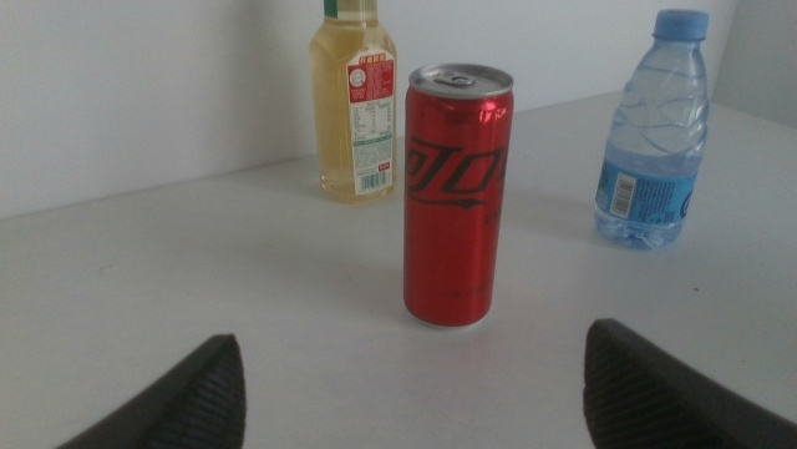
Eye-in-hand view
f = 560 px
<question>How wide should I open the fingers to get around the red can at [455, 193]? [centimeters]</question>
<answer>5.4 centimeters</answer>
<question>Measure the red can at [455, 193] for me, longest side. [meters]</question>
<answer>0.152 meters</answer>
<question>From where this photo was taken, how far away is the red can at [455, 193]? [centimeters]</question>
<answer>29.3 centimeters</answer>
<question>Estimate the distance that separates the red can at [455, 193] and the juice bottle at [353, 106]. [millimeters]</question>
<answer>183 millimeters</answer>
